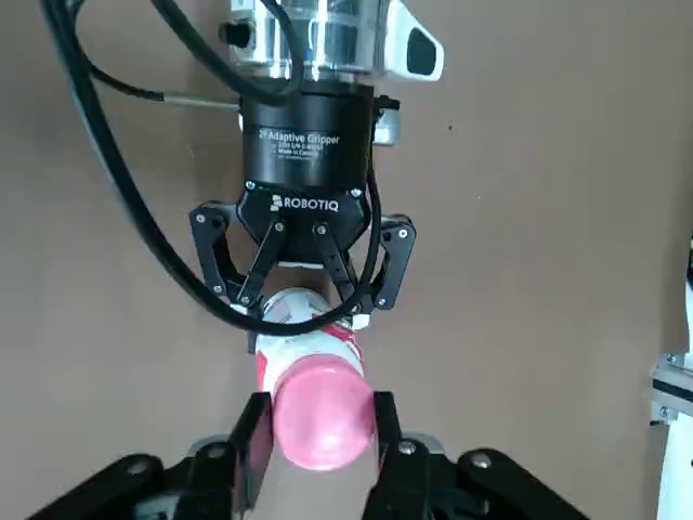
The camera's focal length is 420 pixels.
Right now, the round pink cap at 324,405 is 0.4 cm from the gripper tips.
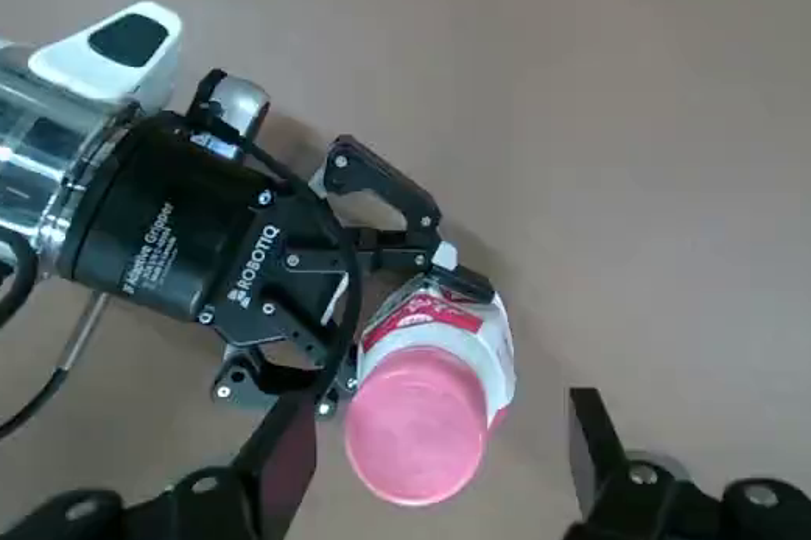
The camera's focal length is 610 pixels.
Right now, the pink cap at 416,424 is 1.5 cm from the gripper tips.
